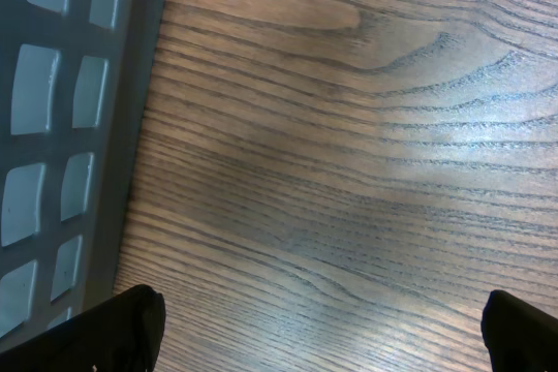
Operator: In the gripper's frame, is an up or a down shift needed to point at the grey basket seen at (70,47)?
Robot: Up.
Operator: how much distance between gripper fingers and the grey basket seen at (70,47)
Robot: Roughly 0.110 meters.
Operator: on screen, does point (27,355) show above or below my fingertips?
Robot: Below.
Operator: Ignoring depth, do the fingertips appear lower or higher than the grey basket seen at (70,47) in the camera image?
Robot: Lower.
